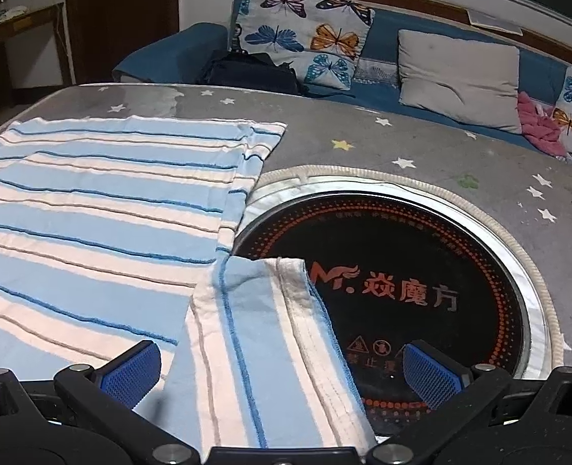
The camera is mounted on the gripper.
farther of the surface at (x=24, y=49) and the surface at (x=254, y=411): the surface at (x=24, y=49)
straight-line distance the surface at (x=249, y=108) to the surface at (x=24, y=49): 274.1 cm
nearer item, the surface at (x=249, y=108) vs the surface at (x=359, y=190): the surface at (x=359, y=190)
